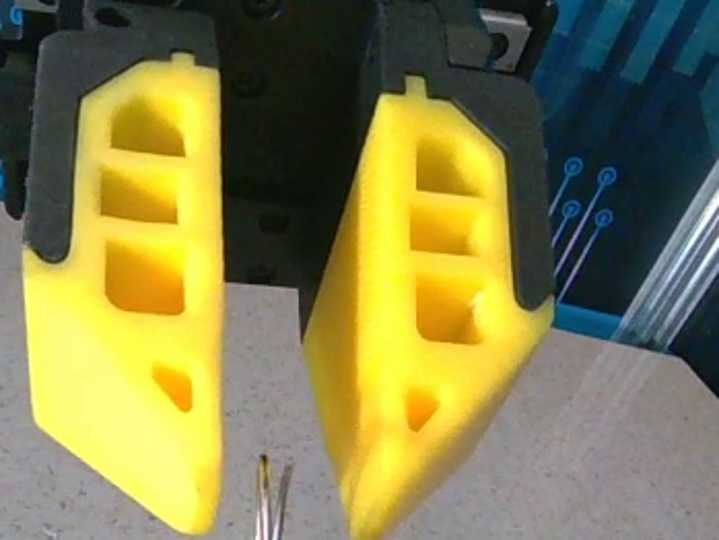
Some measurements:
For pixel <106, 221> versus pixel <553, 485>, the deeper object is pixel <553, 485>.
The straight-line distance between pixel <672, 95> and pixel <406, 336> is seventy-four centimetres.
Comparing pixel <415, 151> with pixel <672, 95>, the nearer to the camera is pixel <415, 151>.
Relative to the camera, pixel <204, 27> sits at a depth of thirteen centimetres.
